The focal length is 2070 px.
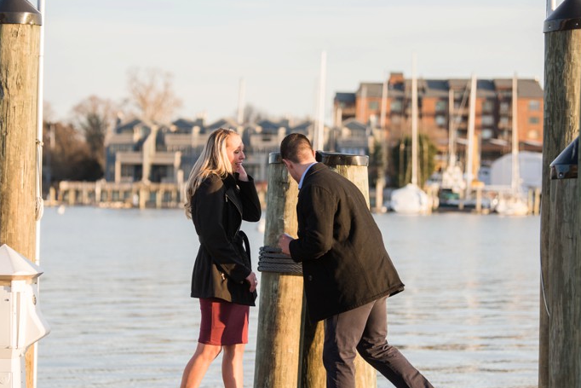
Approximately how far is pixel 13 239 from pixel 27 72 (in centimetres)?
105

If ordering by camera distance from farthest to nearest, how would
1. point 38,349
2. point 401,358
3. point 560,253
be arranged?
1. point 38,349
2. point 401,358
3. point 560,253

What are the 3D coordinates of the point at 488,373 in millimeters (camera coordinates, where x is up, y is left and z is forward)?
(-2761, -3042, 31717)

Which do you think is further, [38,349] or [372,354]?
[38,349]

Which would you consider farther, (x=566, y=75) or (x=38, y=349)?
(x=38, y=349)

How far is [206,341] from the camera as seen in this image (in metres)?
12.2

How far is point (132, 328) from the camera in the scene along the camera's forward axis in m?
40.5

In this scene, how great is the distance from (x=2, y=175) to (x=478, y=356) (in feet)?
75.4

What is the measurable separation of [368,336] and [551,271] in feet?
5.94

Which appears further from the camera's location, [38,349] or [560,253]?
[38,349]

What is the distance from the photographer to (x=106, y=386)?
28.9m

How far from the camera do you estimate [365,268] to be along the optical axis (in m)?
11.8

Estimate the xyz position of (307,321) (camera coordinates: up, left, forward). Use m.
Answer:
(-0.89, -0.12, 14.51)

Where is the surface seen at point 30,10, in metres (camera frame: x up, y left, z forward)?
(1.14, 1.63, 12.90)

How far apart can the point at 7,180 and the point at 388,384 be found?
17.7 meters

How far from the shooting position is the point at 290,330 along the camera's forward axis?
1538 cm

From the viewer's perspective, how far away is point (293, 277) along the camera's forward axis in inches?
603

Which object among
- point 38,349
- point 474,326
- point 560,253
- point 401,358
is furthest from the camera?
point 474,326

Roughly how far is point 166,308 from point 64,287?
1046cm

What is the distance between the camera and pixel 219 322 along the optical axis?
1218 centimetres

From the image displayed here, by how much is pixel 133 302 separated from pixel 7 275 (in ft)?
129

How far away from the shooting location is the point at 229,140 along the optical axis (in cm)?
1225

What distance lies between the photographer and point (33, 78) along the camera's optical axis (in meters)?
13.0
